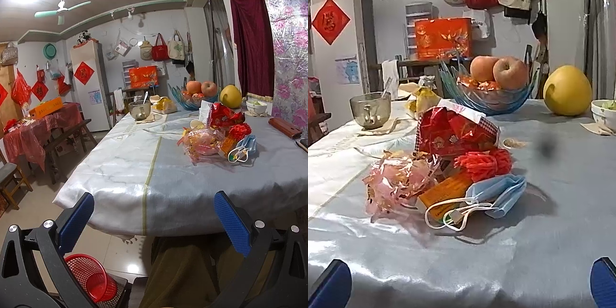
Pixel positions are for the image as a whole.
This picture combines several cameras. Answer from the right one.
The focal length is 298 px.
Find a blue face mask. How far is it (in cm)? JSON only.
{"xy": [497, 195], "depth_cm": 33.5}
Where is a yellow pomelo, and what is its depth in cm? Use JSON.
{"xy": [567, 91], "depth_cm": 66.6}
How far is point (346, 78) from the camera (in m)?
2.444
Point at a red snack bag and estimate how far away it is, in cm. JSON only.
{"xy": [454, 134], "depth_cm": 34.9}
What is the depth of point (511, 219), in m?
0.327
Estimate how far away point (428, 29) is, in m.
2.094
